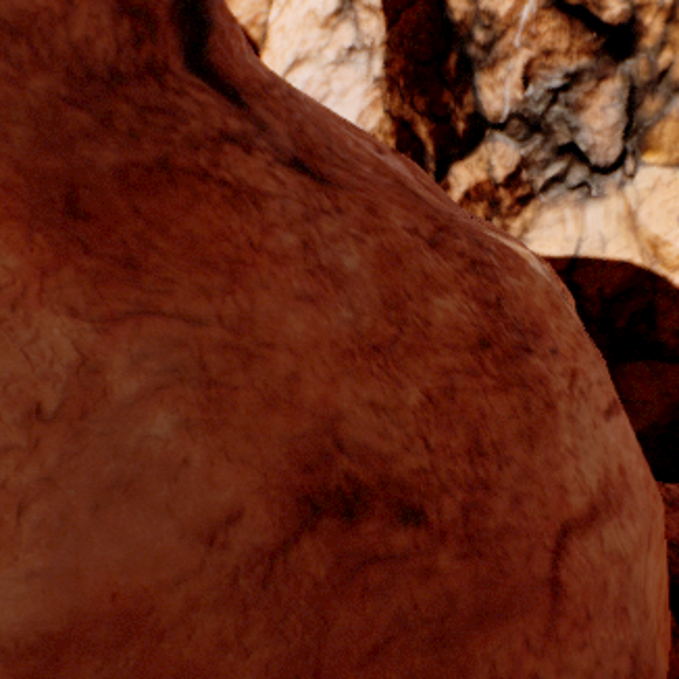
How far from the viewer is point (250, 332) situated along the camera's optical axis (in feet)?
7.77

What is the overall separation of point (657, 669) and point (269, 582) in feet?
8.49

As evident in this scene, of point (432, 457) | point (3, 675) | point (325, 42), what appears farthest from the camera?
point (325, 42)

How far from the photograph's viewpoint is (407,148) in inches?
692

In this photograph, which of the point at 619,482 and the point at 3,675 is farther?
the point at 619,482

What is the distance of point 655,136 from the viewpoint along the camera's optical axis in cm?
1685

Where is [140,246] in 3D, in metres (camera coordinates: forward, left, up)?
(2.25, 0.59, 0.28)

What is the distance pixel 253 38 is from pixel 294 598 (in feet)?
68.6

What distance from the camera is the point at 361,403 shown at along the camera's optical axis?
2.54 meters

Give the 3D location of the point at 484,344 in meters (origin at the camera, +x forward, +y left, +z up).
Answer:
(3.32, -0.75, -0.03)

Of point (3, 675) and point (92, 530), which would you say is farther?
point (92, 530)

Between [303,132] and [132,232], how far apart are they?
5.26ft

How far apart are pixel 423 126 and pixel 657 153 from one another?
636 cm

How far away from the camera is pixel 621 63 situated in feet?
54.1

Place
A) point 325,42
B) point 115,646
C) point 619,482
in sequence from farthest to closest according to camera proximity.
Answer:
point 325,42 > point 619,482 > point 115,646

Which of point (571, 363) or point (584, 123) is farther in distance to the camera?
point (584, 123)

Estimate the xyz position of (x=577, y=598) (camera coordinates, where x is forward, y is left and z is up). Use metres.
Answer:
(2.73, -1.05, -1.14)

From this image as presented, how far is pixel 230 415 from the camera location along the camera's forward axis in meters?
2.13

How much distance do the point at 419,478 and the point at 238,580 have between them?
2.78 feet

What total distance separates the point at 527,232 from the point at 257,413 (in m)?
17.7

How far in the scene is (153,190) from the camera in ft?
7.89

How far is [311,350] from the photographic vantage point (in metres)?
2.51

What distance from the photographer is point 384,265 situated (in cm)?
322
